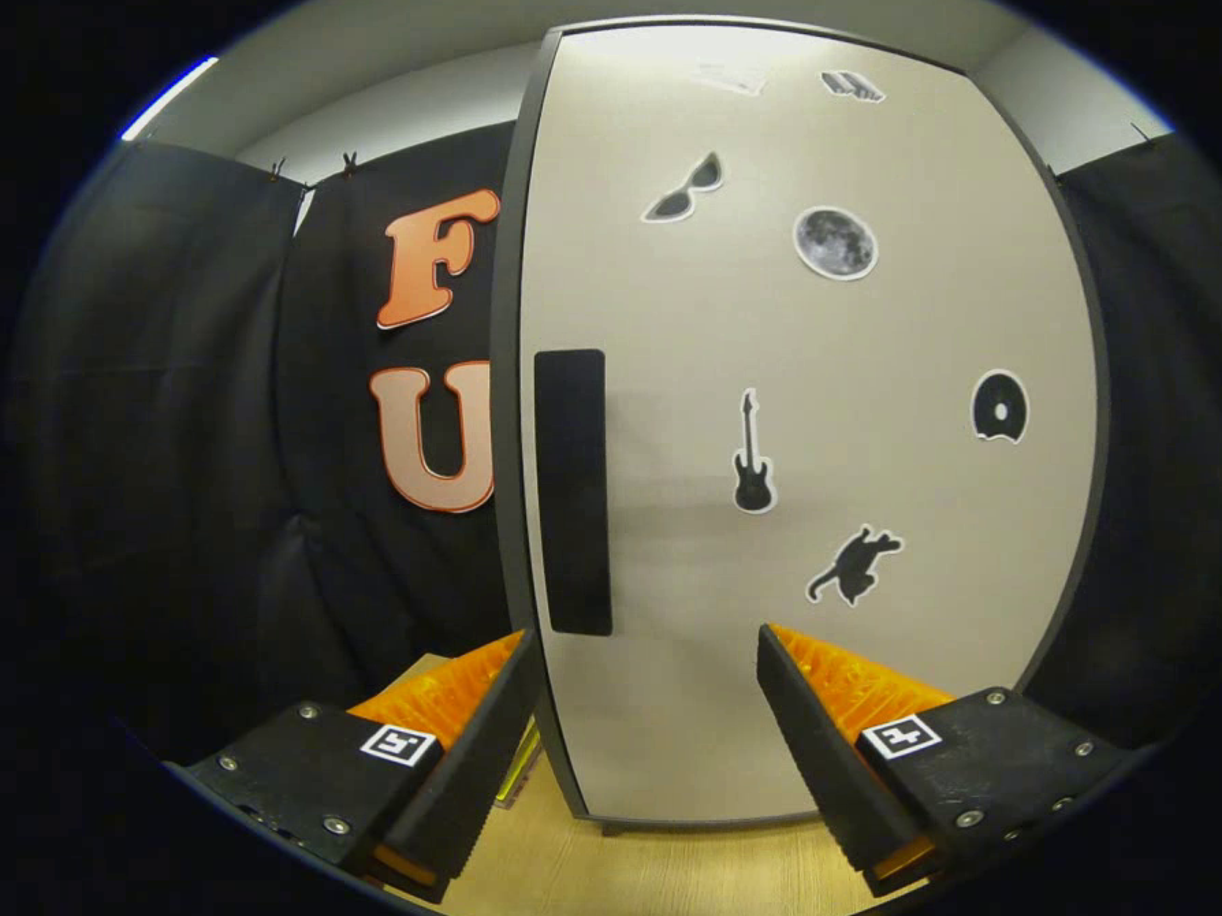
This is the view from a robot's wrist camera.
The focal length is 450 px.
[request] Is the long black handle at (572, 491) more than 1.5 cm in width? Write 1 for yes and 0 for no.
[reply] 1
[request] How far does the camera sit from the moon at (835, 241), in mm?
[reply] 177 mm
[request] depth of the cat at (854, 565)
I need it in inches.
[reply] 7.7 in
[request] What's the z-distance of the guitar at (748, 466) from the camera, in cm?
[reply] 19.7 cm
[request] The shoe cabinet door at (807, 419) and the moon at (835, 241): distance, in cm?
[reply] 10.0 cm
